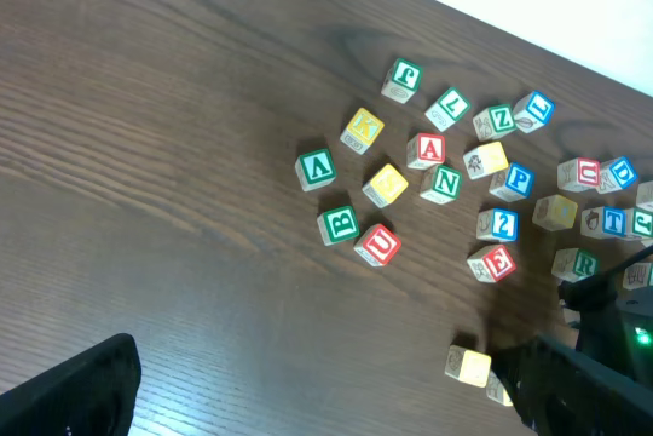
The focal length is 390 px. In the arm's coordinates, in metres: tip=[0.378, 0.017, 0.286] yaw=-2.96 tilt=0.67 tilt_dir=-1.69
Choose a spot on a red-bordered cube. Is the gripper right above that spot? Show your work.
Red-bordered cube: pixel (379, 244)
Going straight down, the gripper lands at: (255, 306)
Offset right in the image ≈ 0.113 m
Offset up in the image ≈ 0.060 m
Image right, in the arm's axes = (cos(yaw), sin(yaw)) = (cos(-2.96), sin(-2.96)) = (-0.984, -0.181)
Image up, in the arm's axes = (-sin(yaw), cos(yaw)) = (0.181, -0.984)
Move = offset right * image right + offset up * image up = 0.113 * (-0.984, -0.181) + 0.060 * (0.181, -0.984) = (-0.100, -0.079) m
Target = tip + move = (0.378, 0.017) + (-0.100, -0.079) = (0.278, -0.062) m
Distance to move = sqrt((-0.100)^2 + (-0.079)^2) = 0.127 m
Lined up (within 0.02 m)? 0.127 >= 0.02, so no
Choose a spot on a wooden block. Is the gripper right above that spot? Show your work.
Wooden block: pixel (360, 133)
Going straight down, the gripper lands at: (255, 306)
Offset right in the image ≈ 0.095 m
Offset up in the image ≈ 0.170 m
Image right, in the arm's axes = (cos(yaw), sin(yaw)) = (cos(-2.96), sin(-2.96)) = (-0.984, -0.181)
Image up, in the arm's axes = (-sin(yaw), cos(yaw)) = (0.181, -0.984)
Move = offset right * image right + offset up * image up = 0.095 * (-0.984, -0.181) + 0.170 * (0.181, -0.984) = (-0.063, -0.184) m
Target = tip + move = (0.378, 0.017) + (-0.063, -0.184) = (0.315, -0.167) m
Distance to move = sqrt((-0.063)^2 + (-0.184)^2) = 0.194 m
Lined up (within 0.02 m)? 0.194 >= 0.02, so no
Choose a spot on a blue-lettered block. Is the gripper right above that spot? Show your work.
Blue-lettered block: pixel (510, 182)
Going straight down, the gripper lands at: (255, 306)
Offset right in the image ≈ 0.262 m
Offset up in the image ≈ 0.131 m
Image right, in the arm's axes = (cos(yaw), sin(yaw)) = (cos(-2.96), sin(-2.96)) = (-0.984, -0.181)
Image up, in the arm's axes = (-sin(yaw), cos(yaw)) = (0.181, -0.984)
Move = offset right * image right + offset up * image up = 0.262 * (-0.984, -0.181) + 0.131 * (0.181, -0.984) = (-0.234, -0.176) m
Target = tip + move = (0.378, 0.017) + (-0.234, -0.176) = (0.144, -0.159) m
Distance to move = sqrt((-0.234)^2 + (-0.176)^2) = 0.293 m
Lined up (within 0.02 m)? 0.293 >= 0.02, so no
